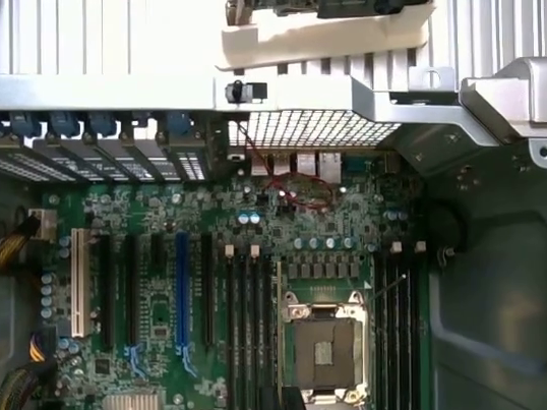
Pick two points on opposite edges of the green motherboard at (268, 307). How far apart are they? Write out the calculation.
Actual size ≈ 31.4 cm
Edge pixels: (48, 329), (426, 293)
Size in the image = √((426 - 48)² + (329 - 293)²) = 380 px
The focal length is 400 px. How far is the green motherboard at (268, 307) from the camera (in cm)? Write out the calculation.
Depth = focal length × actual size / size in the image = 400 × 31.4 / 380 = 33.1 cm
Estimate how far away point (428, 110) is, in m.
0.204
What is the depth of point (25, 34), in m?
0.349
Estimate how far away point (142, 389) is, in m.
0.328
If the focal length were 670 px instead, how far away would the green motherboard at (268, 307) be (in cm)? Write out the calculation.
Depth = focal length × actual size / size in the image = 670 × 31.4 / 380 = 55.4 cm
